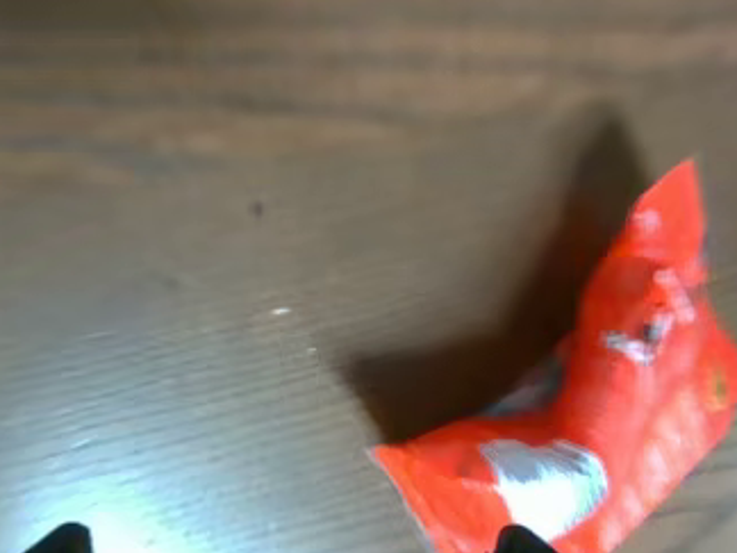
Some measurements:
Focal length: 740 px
Estimate the real-world distance between pixel (x=44, y=383) and pixel (x=353, y=224).
About 4.5 inches
How far away does pixel (x=462, y=447) sit from the point where this was shot?
About 9.2 inches
4 inches: is pixel (x=44, y=383) farther than that from the camera?
Yes
